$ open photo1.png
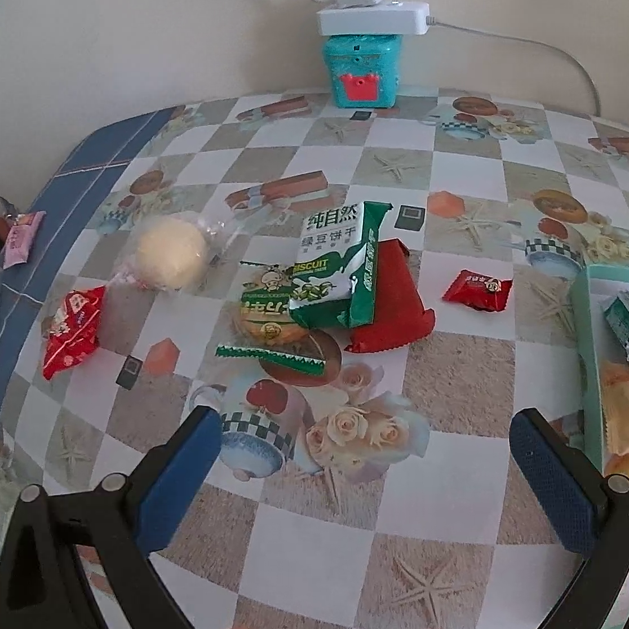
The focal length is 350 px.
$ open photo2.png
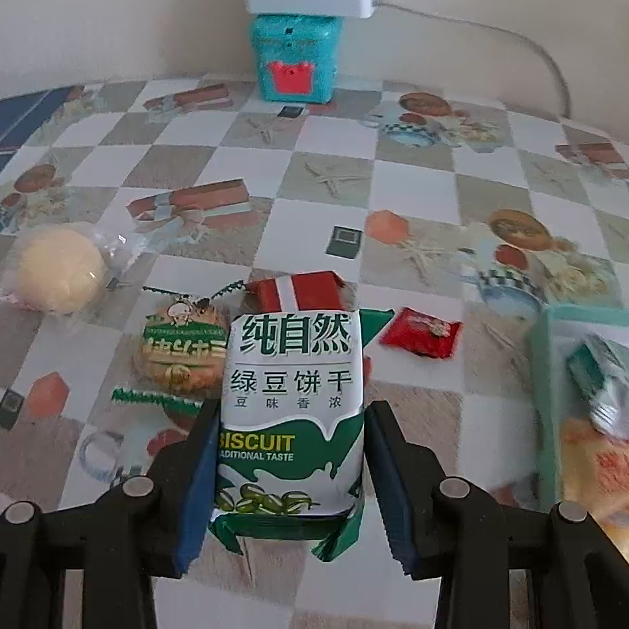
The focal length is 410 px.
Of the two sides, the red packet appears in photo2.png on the right.
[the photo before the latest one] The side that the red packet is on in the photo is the left.
